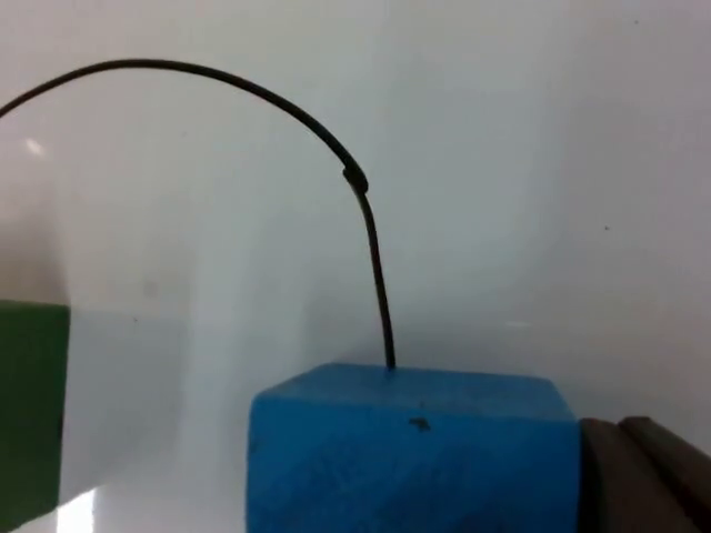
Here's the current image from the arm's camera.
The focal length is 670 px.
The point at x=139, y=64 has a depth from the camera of 17.3cm.
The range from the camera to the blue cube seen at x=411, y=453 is 10.1cm.
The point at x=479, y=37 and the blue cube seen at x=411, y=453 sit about 10.2cm from each other.
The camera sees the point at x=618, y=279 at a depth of 14.9cm.
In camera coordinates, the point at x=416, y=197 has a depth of 15.8cm.
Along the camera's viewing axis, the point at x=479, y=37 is 15.7cm out.
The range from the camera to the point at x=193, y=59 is 17.0cm.
